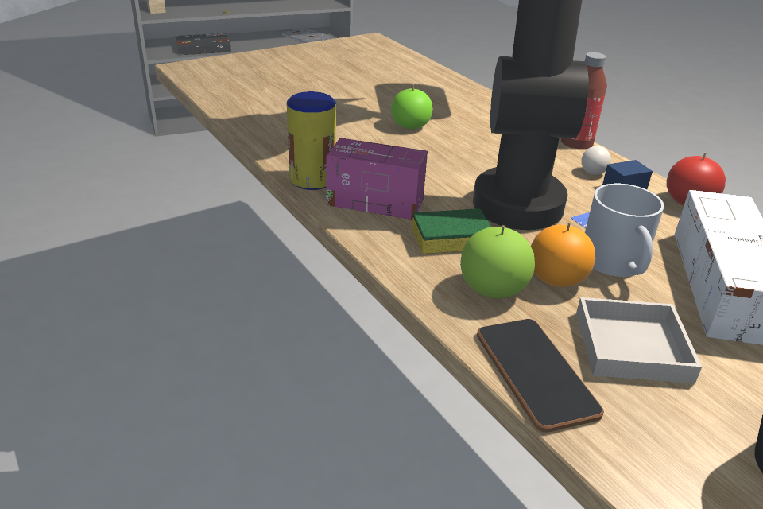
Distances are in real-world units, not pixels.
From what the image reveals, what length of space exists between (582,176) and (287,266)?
1009 mm

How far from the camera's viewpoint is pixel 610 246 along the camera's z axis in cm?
80.5

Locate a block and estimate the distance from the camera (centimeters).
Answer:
[628,174], 96.7 centimeters

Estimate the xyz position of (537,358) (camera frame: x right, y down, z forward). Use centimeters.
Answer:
(15.5, 10.3, 68.4)

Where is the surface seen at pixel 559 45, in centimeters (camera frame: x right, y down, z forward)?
(20.8, -24.4, 80.3)

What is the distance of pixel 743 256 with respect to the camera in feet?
2.440

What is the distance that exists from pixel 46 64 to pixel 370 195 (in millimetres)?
2720

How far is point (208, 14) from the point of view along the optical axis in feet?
7.742

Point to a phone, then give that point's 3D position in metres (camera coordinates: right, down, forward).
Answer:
(539, 375), at (0.152, 0.117, 0.664)

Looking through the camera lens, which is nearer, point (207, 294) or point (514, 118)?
point (514, 118)

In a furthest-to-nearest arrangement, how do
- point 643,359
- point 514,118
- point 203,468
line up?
point 203,468, point 514,118, point 643,359

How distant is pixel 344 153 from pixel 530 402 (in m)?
0.417

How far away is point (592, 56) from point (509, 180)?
11.78 inches

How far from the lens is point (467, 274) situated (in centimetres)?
75.2

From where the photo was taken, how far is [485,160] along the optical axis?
106.7cm

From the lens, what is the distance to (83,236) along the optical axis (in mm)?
1939

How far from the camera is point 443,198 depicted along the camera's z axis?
37.84 inches

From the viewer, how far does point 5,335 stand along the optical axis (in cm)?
158.8

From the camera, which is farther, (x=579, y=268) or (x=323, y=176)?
(x=323, y=176)
